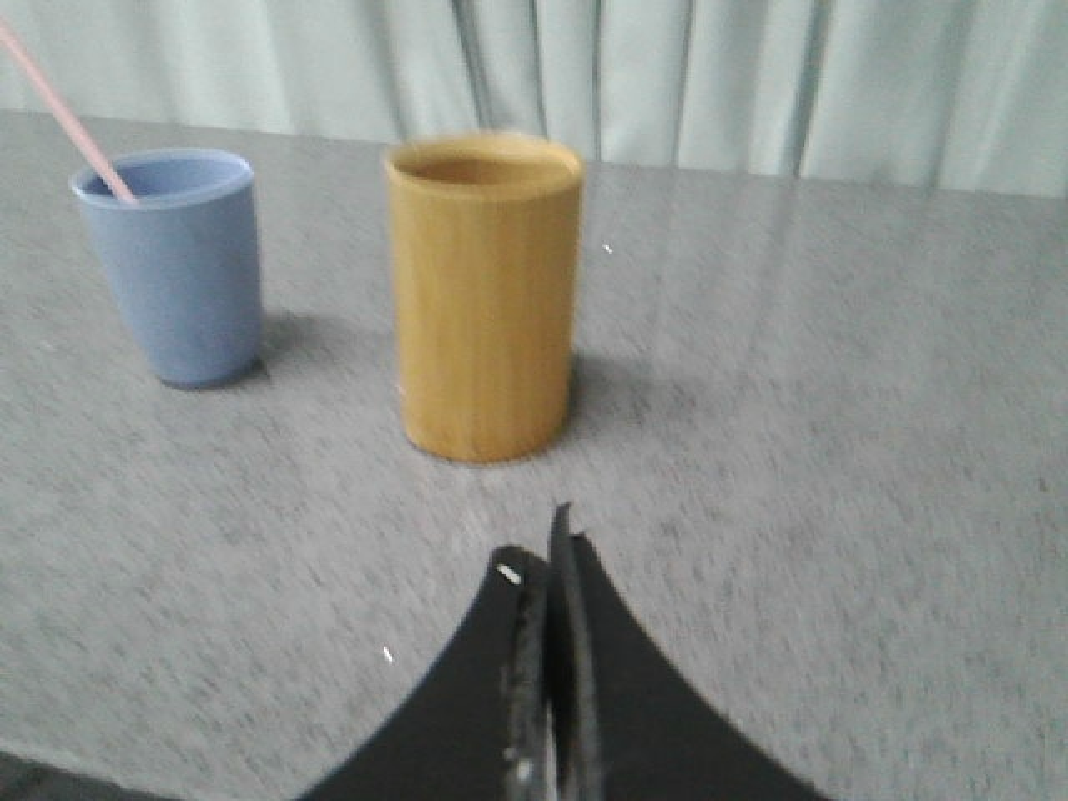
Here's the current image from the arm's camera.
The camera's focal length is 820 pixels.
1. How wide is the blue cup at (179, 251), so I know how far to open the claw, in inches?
2.7 inches
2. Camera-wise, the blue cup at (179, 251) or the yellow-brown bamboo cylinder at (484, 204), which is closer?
The yellow-brown bamboo cylinder
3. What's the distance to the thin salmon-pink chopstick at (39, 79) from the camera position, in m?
0.380 metres
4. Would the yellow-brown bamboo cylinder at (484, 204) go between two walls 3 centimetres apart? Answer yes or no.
No
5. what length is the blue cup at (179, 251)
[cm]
12.2 centimetres
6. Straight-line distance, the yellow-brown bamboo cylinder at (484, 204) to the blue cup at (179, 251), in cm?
15.9 centimetres
